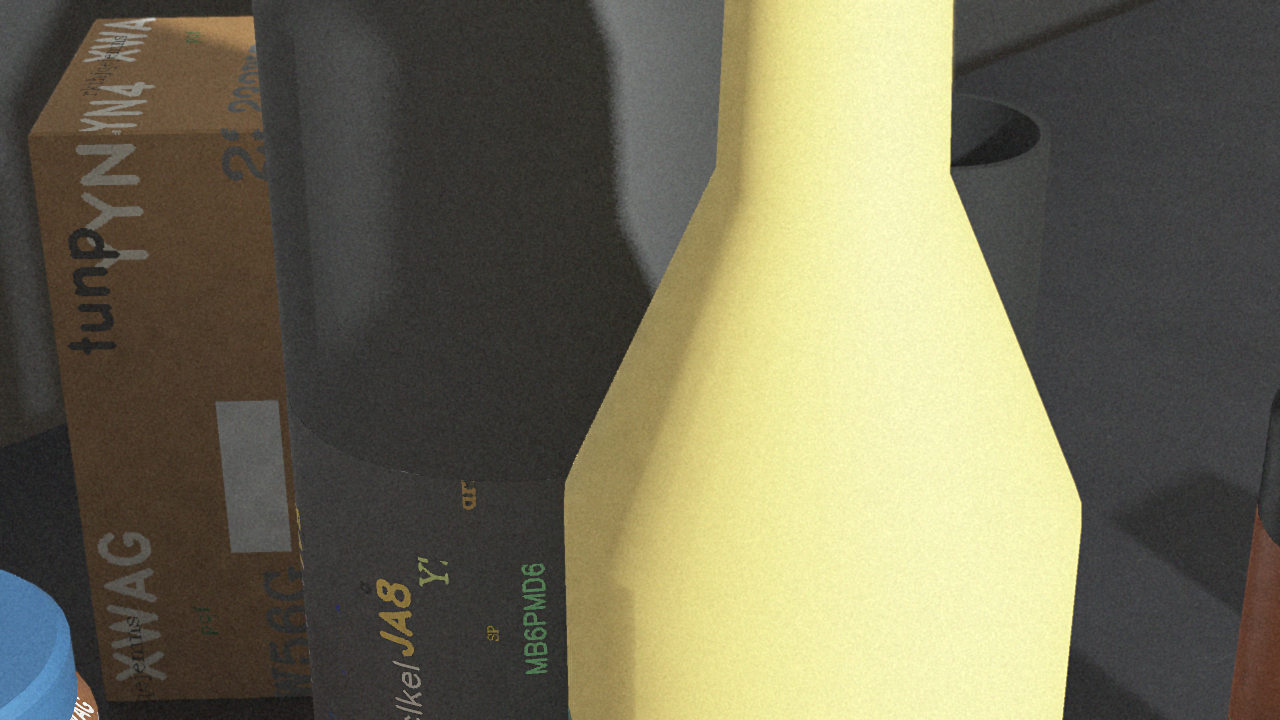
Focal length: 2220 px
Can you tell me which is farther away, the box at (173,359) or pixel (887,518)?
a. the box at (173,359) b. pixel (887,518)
a
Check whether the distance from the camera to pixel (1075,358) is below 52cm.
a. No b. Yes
a
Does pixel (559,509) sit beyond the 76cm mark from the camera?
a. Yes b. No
b
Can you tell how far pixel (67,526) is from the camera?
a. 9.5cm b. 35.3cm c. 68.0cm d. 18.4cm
c
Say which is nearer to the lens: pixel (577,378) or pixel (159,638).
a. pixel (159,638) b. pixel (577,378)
b
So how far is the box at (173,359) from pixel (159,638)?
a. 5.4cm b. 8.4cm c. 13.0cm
b
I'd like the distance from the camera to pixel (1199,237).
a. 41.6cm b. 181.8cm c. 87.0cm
c
